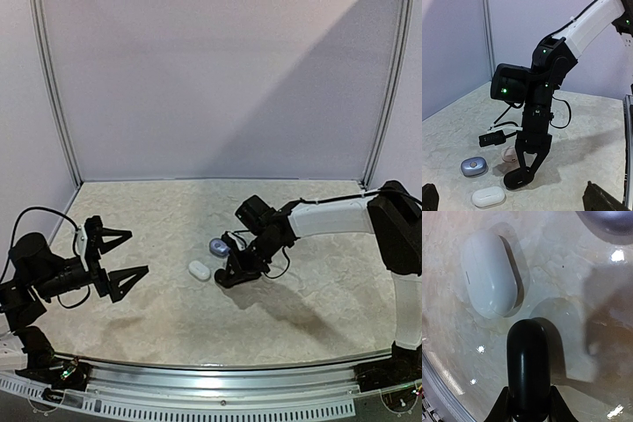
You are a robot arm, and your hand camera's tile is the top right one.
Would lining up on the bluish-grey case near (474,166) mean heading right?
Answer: No.
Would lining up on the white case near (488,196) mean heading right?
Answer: No.
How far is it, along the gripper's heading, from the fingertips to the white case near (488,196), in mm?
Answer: 149 mm.
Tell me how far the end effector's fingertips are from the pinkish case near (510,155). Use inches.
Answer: 13.8 in.
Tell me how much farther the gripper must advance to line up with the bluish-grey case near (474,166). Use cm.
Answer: 23.1 cm.
